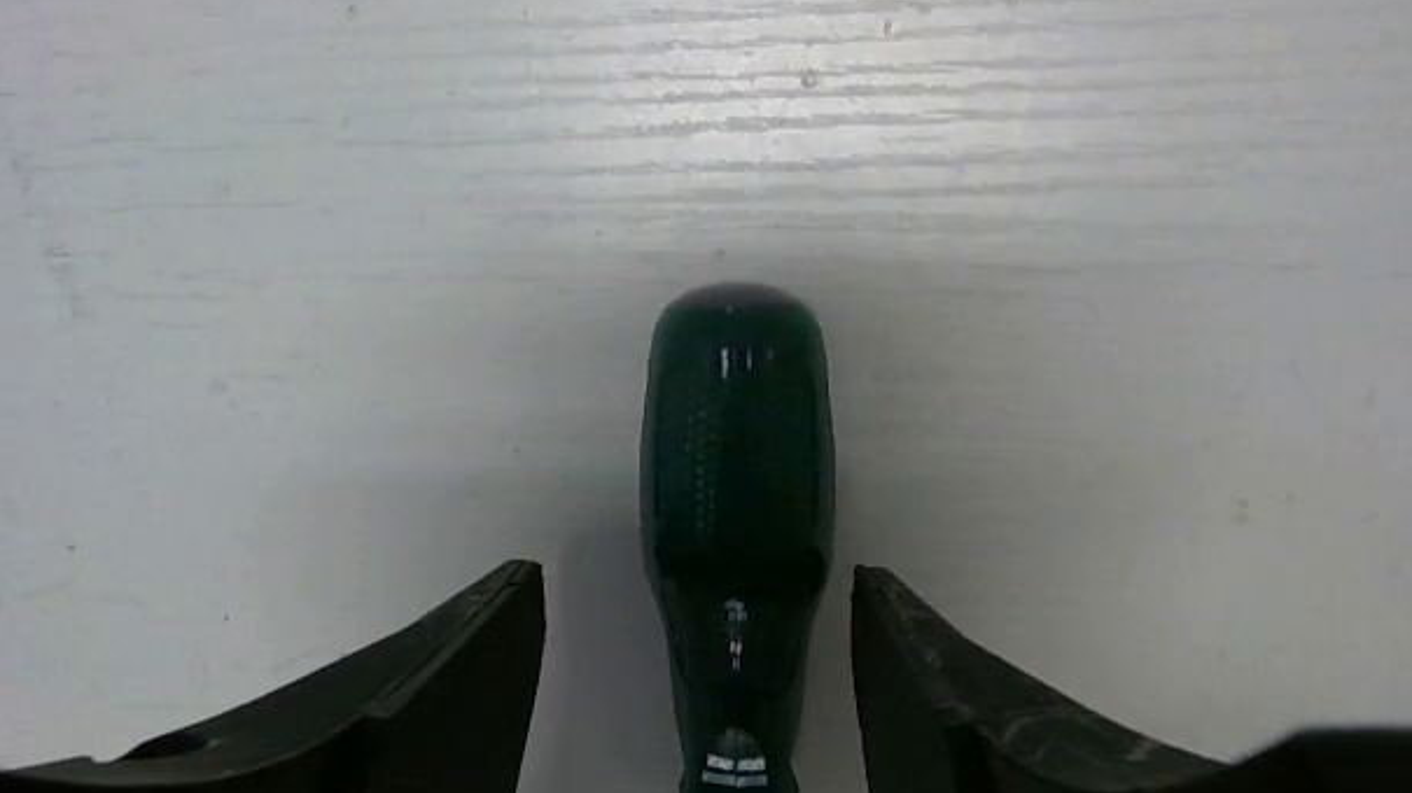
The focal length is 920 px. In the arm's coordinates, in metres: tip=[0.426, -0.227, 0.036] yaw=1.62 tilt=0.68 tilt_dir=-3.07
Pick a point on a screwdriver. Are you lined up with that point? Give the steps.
Screwdriver: pixel (736, 434)
Going straight down, the gripper lands at: (694, 583)
Error right in the image ≈ 0.007 m
Error up in the image ≈ 0.027 m
Image right, in the arm's axes = (cos(yaw), sin(yaw)) = (cos(1.62), sin(1.62)) = (-0.049, 0.999)
Image up, in the arm's axes = (-sin(yaw), cos(yaw)) = (-0.999, -0.049)
Move = error right × image right + error up × image up = 0.007 × (-0.049, 0.999) + 0.027 × (-0.999, -0.049) = (-0.027, 0.006) m
New position = tip + move = (0.426, -0.227) + (-0.027, 0.006) = (0.399, -0.221) m
Length of the move = √((-0.027)² + 0.006²) = 0.028 m
Lined up (within 0.02 m)? 0.028 ≥ 0.02, so no
